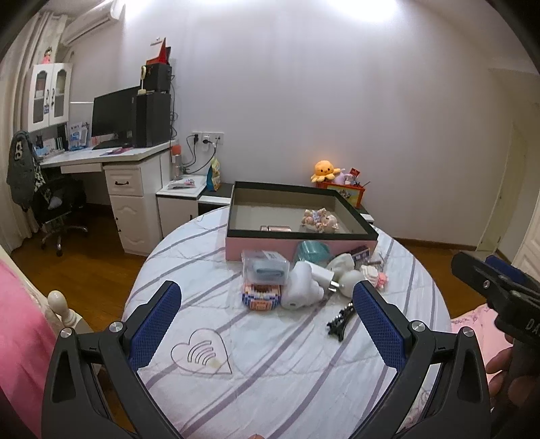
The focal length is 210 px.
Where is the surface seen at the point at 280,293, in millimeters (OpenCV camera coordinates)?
(20, 96, 266)

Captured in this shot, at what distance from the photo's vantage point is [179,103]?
1.285 meters

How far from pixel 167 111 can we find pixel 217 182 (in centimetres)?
65.0

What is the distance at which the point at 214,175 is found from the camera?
1379mm

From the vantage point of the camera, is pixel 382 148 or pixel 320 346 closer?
pixel 320 346

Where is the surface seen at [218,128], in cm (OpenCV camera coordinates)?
(-34.2, -68.4, 139.0)

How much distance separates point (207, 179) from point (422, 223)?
2074mm

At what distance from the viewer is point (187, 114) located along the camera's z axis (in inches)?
52.43

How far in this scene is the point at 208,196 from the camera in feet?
4.340

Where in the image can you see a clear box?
(265, 267)

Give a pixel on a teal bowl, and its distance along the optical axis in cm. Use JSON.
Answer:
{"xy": [312, 252], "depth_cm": 32.0}

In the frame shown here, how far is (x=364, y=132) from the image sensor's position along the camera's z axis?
1.360m

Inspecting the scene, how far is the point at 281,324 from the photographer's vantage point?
0.239 m

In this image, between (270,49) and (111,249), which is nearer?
(270,49)

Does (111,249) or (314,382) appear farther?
(111,249)

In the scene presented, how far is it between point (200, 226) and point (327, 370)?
34.9cm

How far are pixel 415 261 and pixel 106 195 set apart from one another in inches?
92.04

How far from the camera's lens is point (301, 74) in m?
1.185

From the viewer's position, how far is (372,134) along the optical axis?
1.363 m
